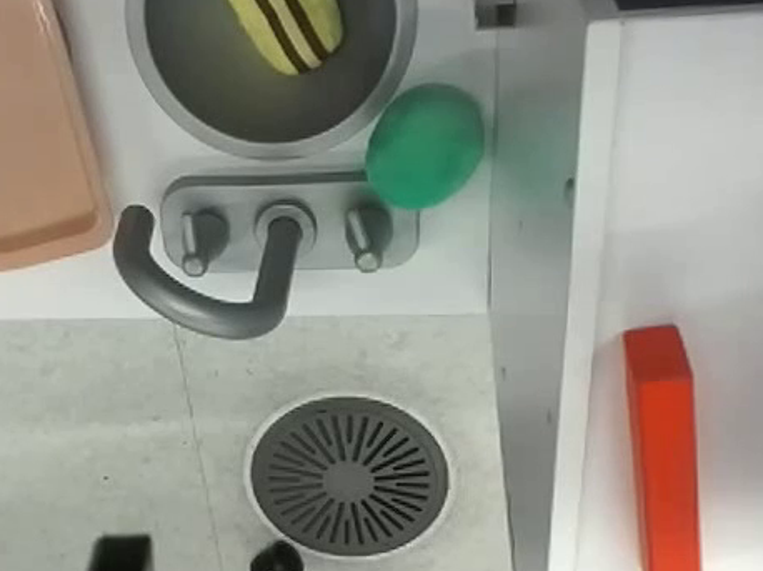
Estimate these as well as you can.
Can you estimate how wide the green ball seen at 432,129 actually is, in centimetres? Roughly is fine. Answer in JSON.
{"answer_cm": 6}

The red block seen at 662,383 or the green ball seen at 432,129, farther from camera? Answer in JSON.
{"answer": "green ball"}

